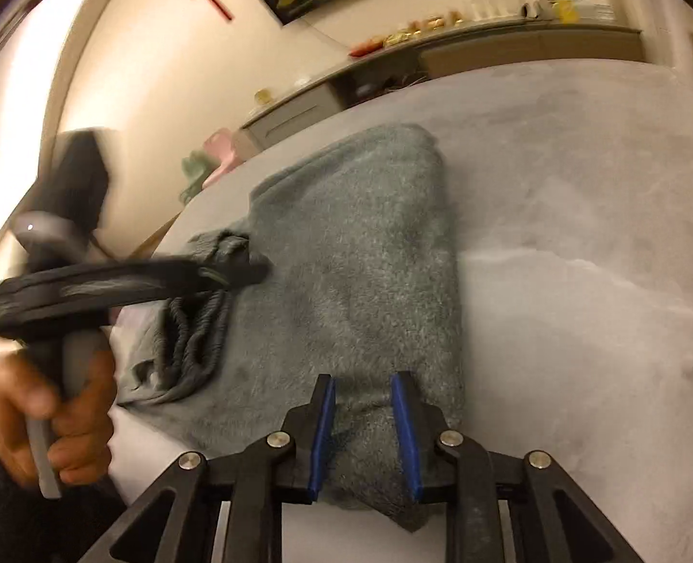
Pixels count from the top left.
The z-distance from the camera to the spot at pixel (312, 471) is 6.7 centimetres.
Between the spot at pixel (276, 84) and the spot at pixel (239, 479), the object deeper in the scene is the spot at pixel (276, 84).
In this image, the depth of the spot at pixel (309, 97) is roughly 133.4 centimetres.
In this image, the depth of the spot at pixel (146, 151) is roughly 207.0 centimetres.
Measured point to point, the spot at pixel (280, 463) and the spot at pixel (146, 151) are 295.7 centimetres apart.
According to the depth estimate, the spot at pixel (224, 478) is 6.3 centimetres from the camera.
